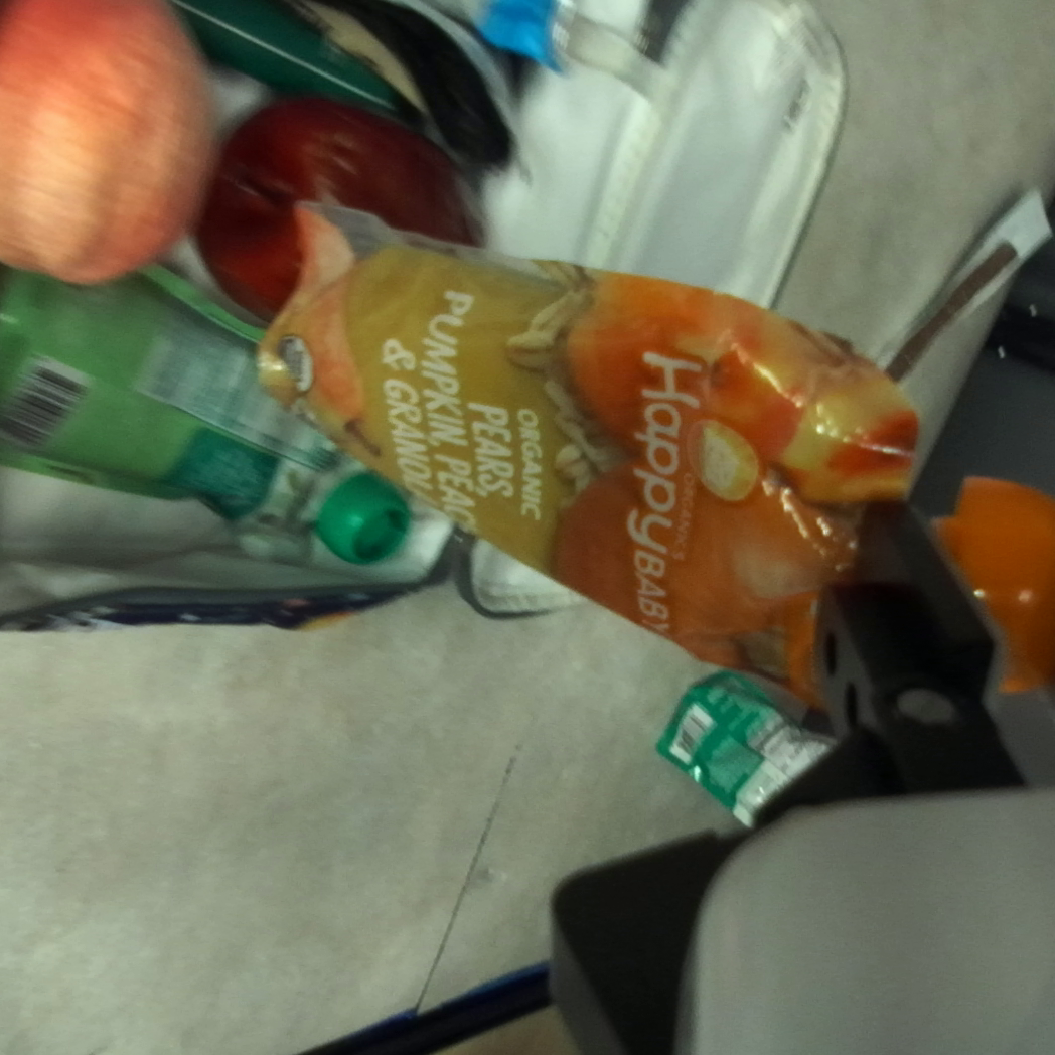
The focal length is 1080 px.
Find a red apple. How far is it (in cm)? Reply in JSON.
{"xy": [330, 166], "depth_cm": 29.9}
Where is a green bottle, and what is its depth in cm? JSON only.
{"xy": [112, 393], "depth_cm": 31.7}
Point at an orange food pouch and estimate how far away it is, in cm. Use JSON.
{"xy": [582, 439], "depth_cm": 17.7}
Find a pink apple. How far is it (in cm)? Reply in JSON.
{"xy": [76, 138], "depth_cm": 23.7}
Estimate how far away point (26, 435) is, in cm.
31.3
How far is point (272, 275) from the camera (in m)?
0.306
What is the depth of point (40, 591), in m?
0.282
